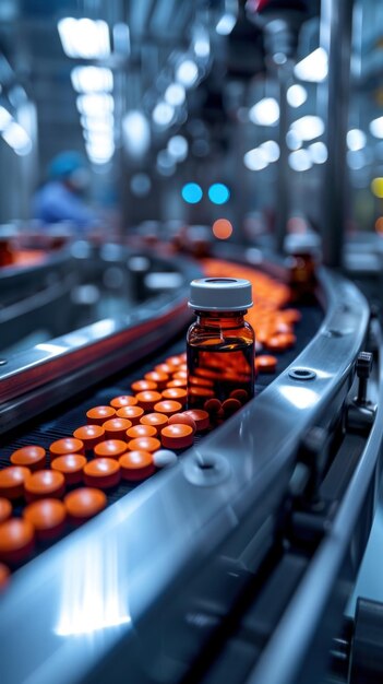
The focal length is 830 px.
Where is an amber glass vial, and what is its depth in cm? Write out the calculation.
Location: (219, 345)
Edges: (218, 413), (222, 278)
Size in pixels = √((222 − 218)² + (413 − 278)²) = 135 px
Physical size ≈ 5.5 cm
Distance from the camera = focal length × physical size / size in pixels = 830 × 5.5 / 135 = 33.8 cm
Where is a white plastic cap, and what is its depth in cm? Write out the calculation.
Location: (220, 294)
Edges: (190, 294), (251, 294)
Size in pixels = 251 − 190 = 61 px
Physical size ≈ 2.3 cm
Distance from the camera = focal length × physical size / size in pixels = 830 × 2.3 / 61 = 31.3 cm
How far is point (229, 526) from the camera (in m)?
0.24
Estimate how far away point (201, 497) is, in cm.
25.3
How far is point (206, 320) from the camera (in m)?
0.34
